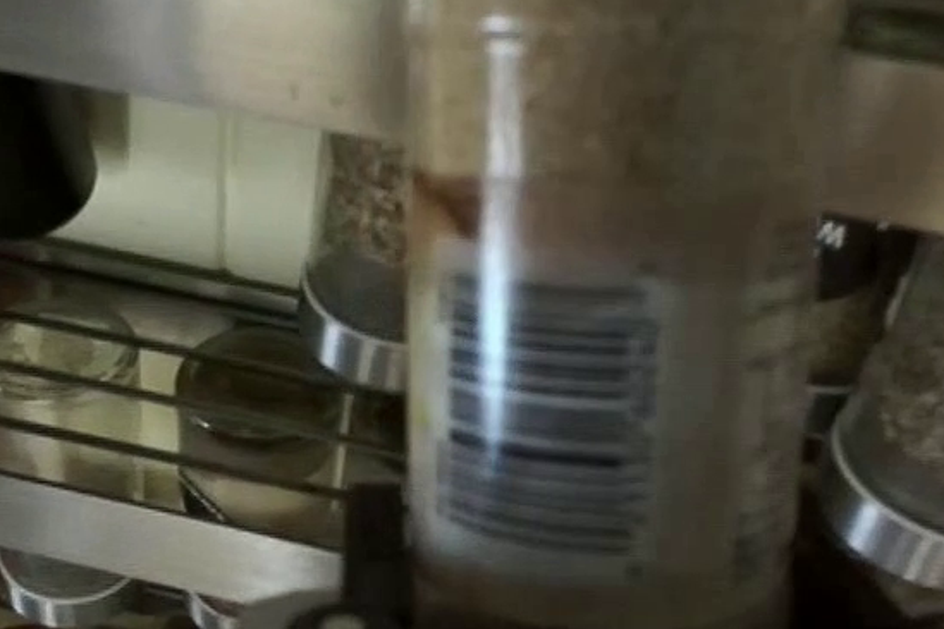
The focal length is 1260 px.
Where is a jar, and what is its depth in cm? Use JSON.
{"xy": [619, 305], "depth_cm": 11.5}
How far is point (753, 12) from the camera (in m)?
0.106
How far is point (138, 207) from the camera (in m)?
0.330
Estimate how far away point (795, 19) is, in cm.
10.8
